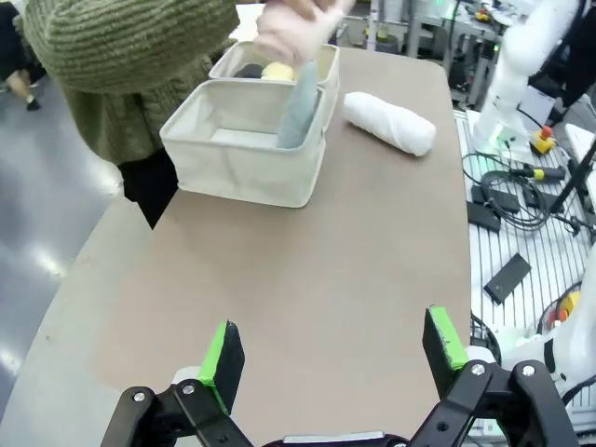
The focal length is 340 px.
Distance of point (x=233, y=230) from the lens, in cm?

61.2 centimetres

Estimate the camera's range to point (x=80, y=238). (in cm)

171.7 centimetres

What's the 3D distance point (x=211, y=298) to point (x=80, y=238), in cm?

164.8 centimetres

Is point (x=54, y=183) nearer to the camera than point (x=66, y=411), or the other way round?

point (x=66, y=411)

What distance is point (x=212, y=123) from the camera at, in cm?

76.3 centimetres

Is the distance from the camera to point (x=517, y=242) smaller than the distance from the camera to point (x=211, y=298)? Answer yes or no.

no

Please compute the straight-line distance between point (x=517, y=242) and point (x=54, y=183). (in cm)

271.0 centimetres

